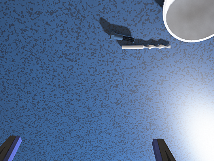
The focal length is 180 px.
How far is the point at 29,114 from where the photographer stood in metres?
0.39

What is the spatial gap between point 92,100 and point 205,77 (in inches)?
8.58

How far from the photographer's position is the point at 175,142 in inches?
17.02

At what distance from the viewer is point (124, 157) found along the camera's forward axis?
0.47 m

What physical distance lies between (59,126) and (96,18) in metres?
0.26

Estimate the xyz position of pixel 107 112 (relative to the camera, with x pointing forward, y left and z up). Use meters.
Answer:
(0.380, 0.000, -0.068)

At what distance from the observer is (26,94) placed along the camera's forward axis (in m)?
0.36

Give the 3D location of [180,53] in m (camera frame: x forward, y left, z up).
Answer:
(0.299, -0.124, 0.046)

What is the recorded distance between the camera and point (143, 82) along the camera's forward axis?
33.5 centimetres

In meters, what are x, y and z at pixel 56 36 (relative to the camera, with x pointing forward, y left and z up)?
(0.287, 0.081, 0.071)

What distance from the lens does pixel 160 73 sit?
12.69 inches

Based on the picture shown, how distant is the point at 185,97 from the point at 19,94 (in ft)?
1.08

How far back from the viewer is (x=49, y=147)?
1.479ft

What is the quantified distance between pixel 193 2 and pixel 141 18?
0.242 feet

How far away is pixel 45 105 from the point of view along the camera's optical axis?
0.37 meters

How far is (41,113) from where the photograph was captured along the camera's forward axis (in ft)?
1.26
